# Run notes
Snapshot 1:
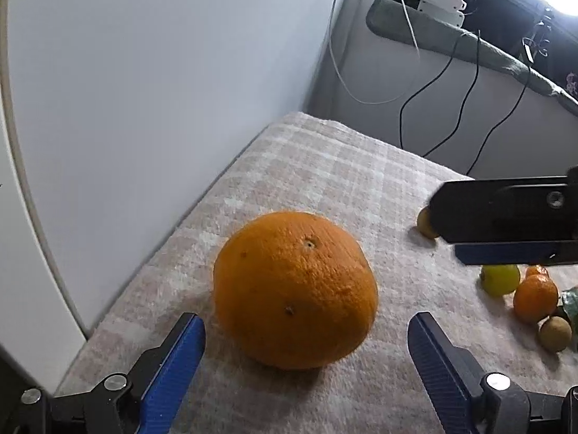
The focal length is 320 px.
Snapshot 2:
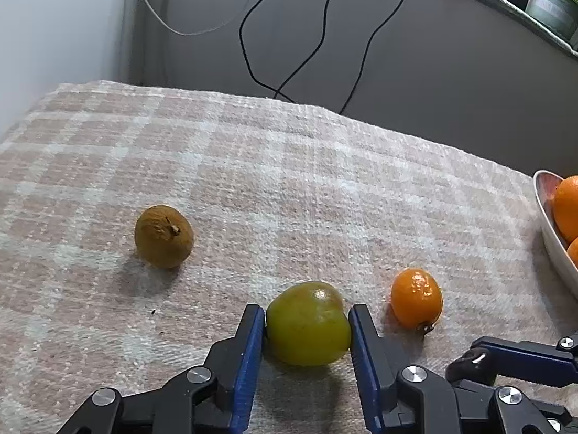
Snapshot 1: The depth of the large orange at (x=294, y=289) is 5 in.
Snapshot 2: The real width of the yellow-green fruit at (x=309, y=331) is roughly 1 in.
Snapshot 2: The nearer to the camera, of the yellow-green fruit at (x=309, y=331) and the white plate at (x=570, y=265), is the yellow-green fruit.
